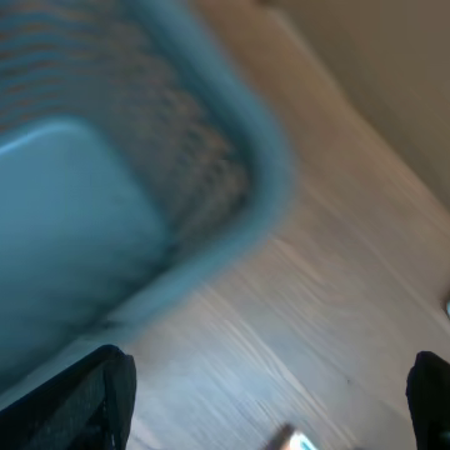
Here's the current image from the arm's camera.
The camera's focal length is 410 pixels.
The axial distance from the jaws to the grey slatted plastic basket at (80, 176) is 37.0 cm.
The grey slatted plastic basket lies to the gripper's left.
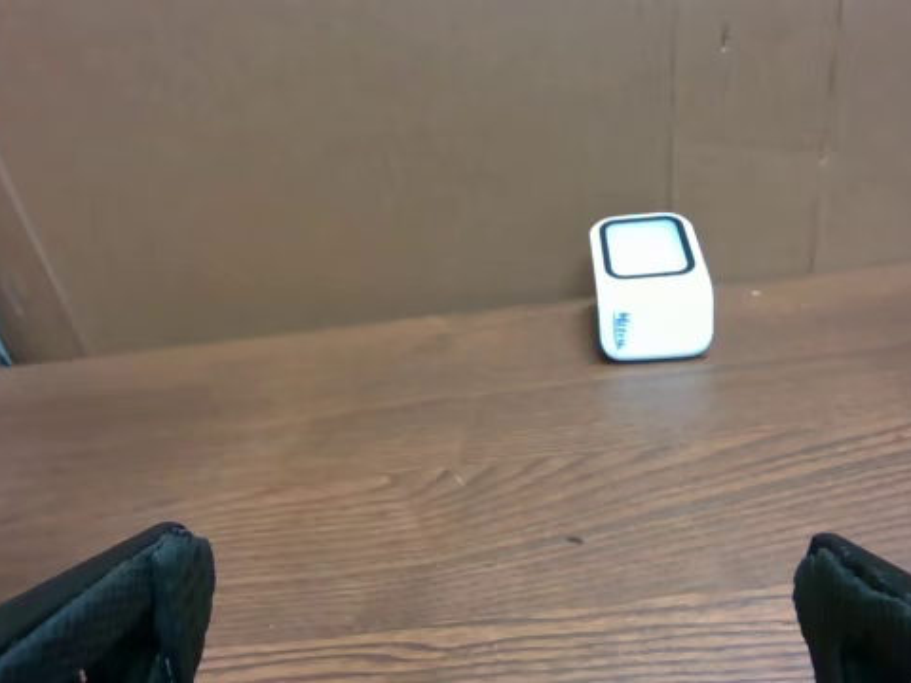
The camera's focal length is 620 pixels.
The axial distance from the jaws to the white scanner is 40.1 cm.
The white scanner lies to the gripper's right.
